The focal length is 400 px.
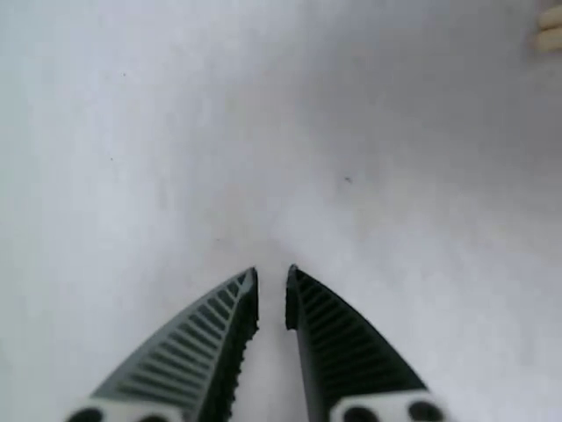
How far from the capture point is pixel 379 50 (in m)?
0.132

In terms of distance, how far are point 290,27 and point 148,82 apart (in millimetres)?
70

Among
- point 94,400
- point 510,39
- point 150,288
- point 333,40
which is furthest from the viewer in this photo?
point 150,288

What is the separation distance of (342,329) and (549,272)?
0.193 feet

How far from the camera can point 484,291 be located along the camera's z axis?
0.114 m

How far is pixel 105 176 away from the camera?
18.7 cm

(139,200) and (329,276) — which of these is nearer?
(329,276)

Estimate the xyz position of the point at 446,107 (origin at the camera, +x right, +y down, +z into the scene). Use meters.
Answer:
(0.051, -0.032, 0.122)

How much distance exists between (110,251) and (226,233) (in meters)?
0.064

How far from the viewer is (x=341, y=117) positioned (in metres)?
0.137

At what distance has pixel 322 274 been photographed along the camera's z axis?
0.446ft

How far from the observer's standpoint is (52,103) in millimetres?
208

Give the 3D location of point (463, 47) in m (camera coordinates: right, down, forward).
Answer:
(0.055, -0.050, 0.121)

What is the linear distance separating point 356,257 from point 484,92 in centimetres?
6.2

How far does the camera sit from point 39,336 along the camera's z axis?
0.201 m

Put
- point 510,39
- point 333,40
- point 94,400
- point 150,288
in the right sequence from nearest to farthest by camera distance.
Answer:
point 94,400 < point 510,39 < point 333,40 < point 150,288

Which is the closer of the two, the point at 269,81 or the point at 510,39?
the point at 510,39

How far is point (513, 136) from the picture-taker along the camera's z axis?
11.3 centimetres

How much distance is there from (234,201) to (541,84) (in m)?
0.106

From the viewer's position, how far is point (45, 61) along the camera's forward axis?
213 mm

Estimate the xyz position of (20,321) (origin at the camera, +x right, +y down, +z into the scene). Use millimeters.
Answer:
(-137, 57, 209)

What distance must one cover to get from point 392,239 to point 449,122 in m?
0.039

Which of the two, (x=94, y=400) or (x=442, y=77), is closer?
(x=94, y=400)
